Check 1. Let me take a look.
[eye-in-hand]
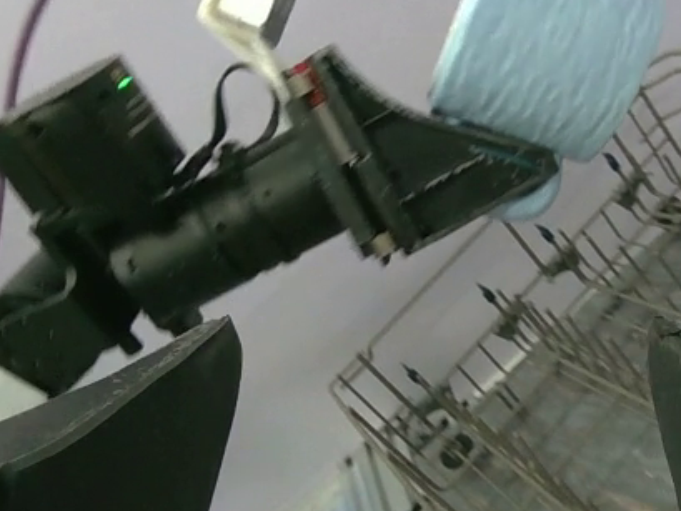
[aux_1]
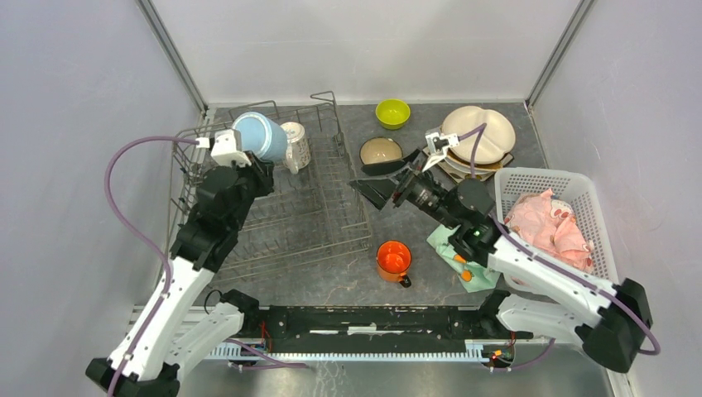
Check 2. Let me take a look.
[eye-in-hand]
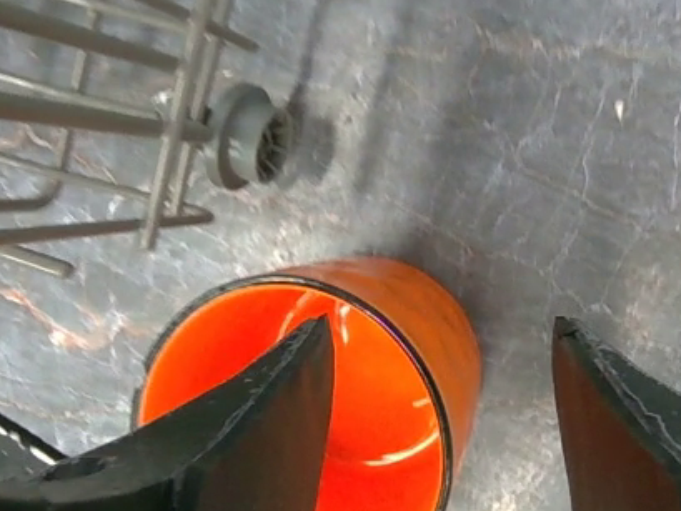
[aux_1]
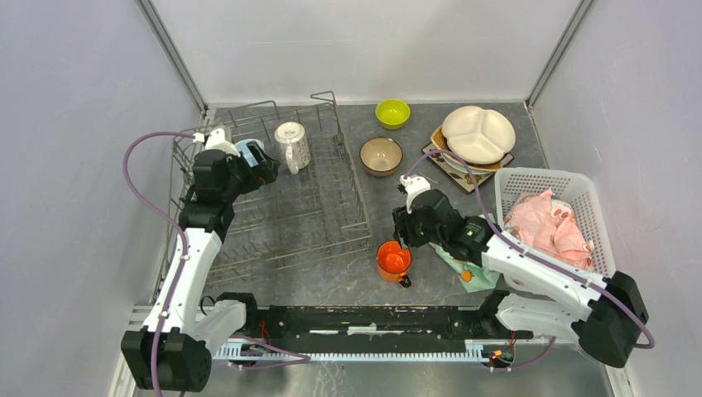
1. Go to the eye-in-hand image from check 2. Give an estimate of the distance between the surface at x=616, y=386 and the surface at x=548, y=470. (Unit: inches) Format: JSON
{"answer_in": 6.7}
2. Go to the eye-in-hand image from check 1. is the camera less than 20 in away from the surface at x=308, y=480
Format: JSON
{"answer": false}
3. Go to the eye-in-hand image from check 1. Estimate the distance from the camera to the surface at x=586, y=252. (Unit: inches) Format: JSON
{"answer_in": 28.1}
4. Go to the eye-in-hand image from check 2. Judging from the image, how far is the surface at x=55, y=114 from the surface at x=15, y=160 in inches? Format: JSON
{"answer_in": 6.5}
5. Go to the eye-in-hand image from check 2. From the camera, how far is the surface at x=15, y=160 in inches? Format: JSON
{"answer_in": 11.9}
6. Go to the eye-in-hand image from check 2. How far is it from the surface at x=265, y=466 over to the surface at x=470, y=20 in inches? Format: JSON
{"answer_in": 7.6}
